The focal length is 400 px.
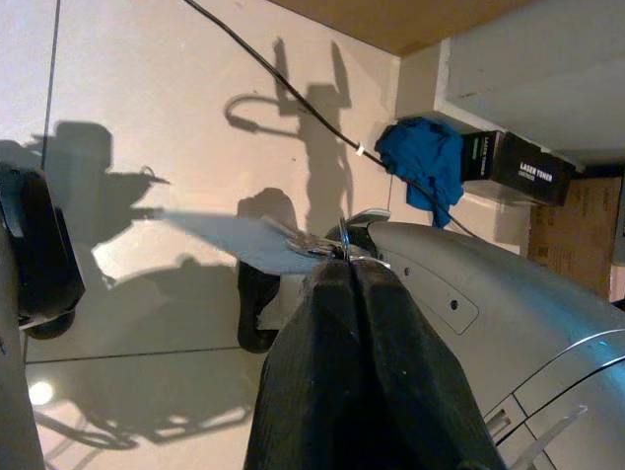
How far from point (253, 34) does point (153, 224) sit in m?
0.32

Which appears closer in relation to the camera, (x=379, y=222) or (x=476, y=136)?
(x=379, y=222)

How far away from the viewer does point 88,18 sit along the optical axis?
493mm

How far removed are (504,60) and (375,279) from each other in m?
0.67

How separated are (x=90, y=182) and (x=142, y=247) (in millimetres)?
106

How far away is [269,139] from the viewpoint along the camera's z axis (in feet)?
2.09

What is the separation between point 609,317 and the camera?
0.17m

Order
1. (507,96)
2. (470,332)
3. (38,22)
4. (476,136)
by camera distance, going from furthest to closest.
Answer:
(476,136) → (507,96) → (38,22) → (470,332)

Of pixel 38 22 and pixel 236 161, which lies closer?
pixel 38 22

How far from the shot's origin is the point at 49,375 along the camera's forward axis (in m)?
0.50

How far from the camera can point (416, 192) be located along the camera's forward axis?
820mm

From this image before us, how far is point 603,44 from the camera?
0.50 meters

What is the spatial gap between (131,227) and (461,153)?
0.63m

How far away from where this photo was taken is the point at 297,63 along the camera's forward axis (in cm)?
64.9

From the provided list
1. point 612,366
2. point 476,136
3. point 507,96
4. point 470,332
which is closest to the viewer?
point 612,366

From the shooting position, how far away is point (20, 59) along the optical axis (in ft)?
1.51

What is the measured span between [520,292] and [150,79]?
1.718 feet

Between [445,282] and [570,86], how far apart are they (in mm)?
512

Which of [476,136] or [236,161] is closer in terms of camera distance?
[236,161]

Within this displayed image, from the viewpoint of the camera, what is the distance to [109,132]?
0.52 m

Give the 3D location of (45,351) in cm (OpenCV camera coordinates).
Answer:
(-33.3, 14.5, 50.0)

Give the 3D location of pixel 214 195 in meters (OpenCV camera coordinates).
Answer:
(-0.146, -0.059, 0.598)

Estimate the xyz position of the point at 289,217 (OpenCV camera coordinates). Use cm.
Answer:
(-3.8, -2.8, 67.0)
